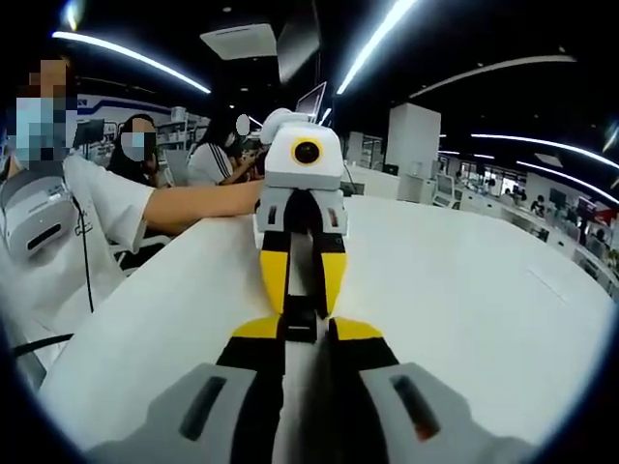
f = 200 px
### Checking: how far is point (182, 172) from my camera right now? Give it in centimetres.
Depth: 117.5 cm.

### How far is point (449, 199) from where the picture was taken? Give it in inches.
Point (449, 199) sits about 97.4 in away.

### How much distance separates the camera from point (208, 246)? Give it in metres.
Point (208, 246) sits about 0.223 m away.

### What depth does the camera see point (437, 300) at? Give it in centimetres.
Its depth is about 15.7 cm.

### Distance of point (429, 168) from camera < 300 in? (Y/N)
Y

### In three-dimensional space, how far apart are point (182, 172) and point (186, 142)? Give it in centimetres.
484.8 cm or so.

